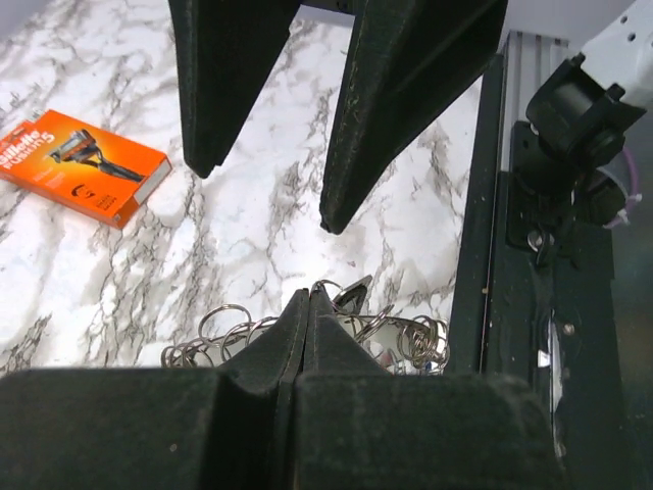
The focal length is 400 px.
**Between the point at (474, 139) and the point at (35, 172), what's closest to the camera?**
the point at (35, 172)

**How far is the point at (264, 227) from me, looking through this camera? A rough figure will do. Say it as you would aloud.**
forty-four centimetres

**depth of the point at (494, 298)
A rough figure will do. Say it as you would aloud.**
forty-one centimetres

